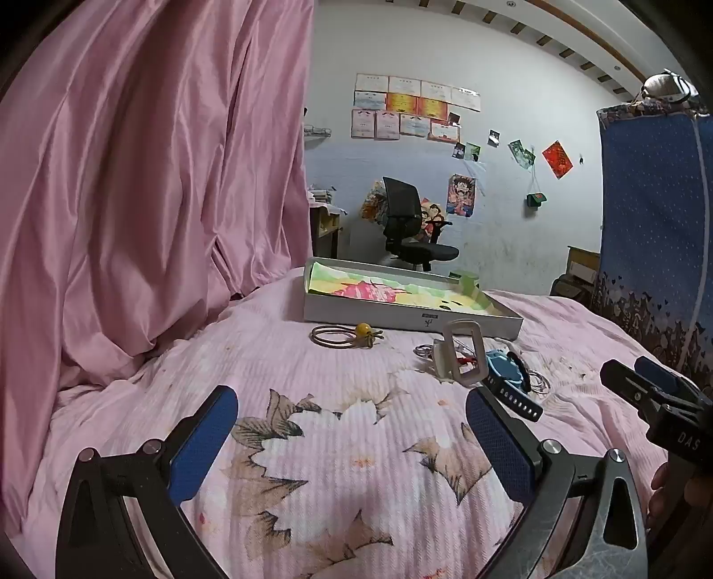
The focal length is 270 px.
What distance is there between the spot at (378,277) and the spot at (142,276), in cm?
47.0 centimeters.
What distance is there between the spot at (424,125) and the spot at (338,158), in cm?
82.0 centimeters.
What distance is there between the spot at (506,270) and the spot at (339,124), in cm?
200.1 centimeters.
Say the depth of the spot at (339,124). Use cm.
195.4 centimeters.
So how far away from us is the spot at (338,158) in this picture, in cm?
206.3 centimeters.
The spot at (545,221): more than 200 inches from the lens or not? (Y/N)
N.
